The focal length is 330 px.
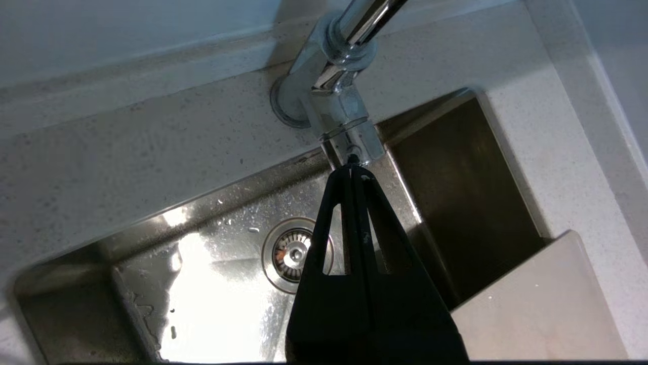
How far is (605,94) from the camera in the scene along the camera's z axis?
1.378 feet

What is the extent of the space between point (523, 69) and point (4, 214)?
1.999ft

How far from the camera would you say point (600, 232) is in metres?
0.470

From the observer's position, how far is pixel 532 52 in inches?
18.22

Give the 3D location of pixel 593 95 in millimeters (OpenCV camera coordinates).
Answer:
(354, -123, 431)

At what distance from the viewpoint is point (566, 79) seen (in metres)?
0.449

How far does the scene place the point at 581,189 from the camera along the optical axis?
1.539 ft

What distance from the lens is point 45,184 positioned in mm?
264

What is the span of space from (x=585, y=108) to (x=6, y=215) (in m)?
0.645

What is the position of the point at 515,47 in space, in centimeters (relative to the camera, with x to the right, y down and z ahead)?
(27.4, -20.2, 47.1)

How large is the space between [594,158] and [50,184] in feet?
2.084

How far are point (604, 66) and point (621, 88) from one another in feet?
0.111

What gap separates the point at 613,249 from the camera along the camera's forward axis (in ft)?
1.542

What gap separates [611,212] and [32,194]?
0.673 m

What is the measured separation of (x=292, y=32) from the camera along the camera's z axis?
33.2cm

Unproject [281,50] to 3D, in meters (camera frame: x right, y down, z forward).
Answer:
(-0.046, -0.143, 0.343)

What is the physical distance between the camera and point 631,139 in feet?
1.368

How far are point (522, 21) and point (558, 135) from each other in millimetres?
170
